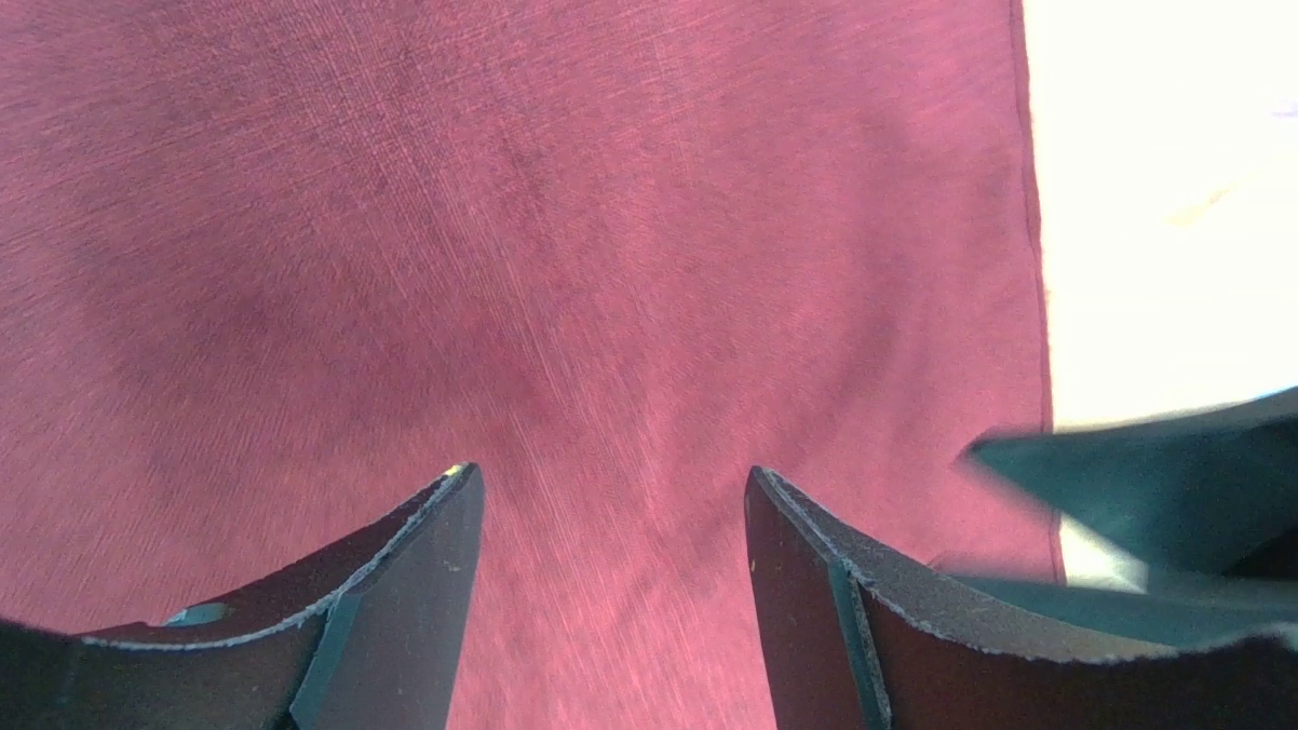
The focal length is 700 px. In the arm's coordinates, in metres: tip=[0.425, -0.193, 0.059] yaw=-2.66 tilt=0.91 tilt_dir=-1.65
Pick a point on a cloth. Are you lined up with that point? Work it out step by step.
Cloth: at (594, 244)
Where the gripper would land if lowered vertically: (519, 445)
Offset right in the picture ≈ 0.022 m
Offset up in the picture ≈ 0.053 m
Picture right, in the arm's axes = (cos(yaw), sin(yaw)) = (cos(-2.66), sin(-2.66)) = (-0.886, -0.463)
Picture up, in the arm's axes = (-sin(yaw), cos(yaw)) = (0.463, -0.886)
Move = offset right × picture right + offset up × picture up = 0.022 × (-0.886, -0.463) + 0.053 × (0.463, -0.886) = (0.005, -0.057) m
New position = tip + move = (0.425, -0.193) + (0.005, -0.057) = (0.430, -0.250) m
Distance to move = √(0.005² + (-0.057)²) = 0.057 m
Lined up (within 0.02 m)? 0.057 ≥ 0.02, so no
